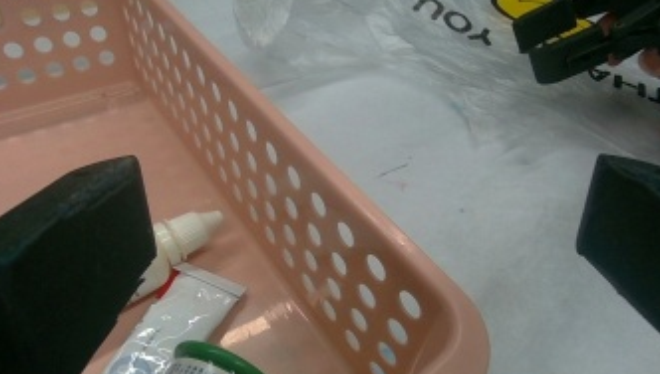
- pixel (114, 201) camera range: 3 in
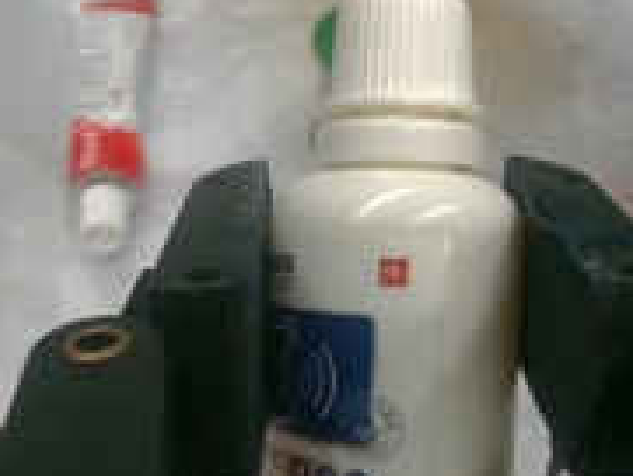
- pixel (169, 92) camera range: 11 in
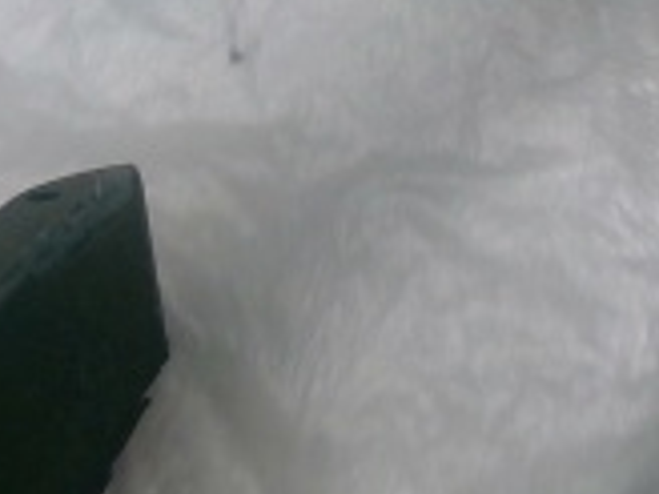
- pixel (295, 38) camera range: 5 in
